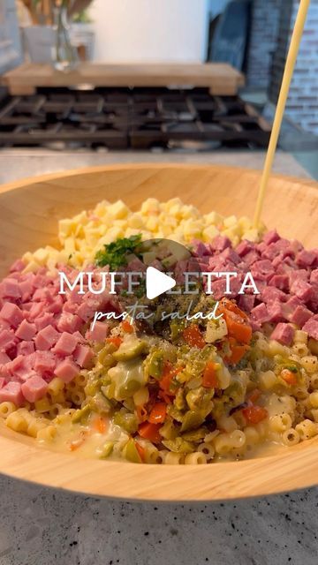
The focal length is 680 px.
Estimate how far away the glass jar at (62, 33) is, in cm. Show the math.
Edge pixels: (64, 0), (64, 71)
Physical size ≈ 10.8 cm
Apparent size = 71 - 0 = 71 px
Distance from the camera = focal length · physical size / apparent size = 680 · 10.8 / 71 = 103.4 cm
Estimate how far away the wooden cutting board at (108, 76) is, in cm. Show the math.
Edge pixels: (1, 78), (245, 78)
Physical size ≈ 36.1 cm
Apparent size = 245 - 1 = 244 px
Distance from the camera = focal length · physical size / apparent size = 680 · 36.1 / 244 = 100.6 cm
